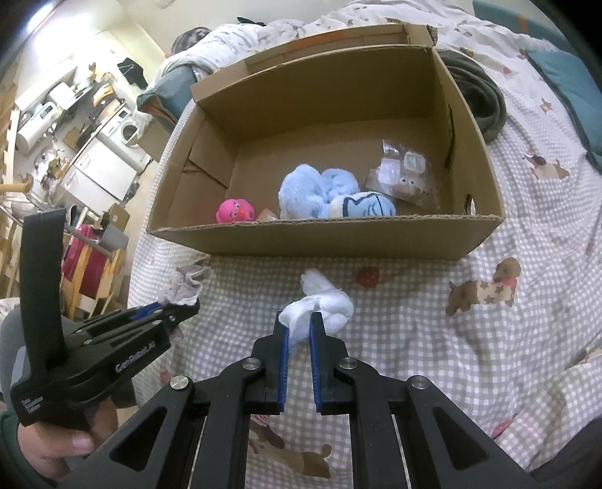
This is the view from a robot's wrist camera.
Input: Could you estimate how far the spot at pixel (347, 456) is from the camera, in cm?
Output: about 11.5 centimeters
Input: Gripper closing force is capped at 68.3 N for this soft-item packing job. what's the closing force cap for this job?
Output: The closing force is capped at 68.3 N.
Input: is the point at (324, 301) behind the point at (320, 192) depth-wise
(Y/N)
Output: N
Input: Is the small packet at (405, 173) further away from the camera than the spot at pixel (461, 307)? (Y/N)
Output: Y
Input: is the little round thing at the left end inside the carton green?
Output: No, it's bright pink.
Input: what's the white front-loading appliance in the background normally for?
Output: It's normally used for washing clothes.
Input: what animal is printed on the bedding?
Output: brown dogs
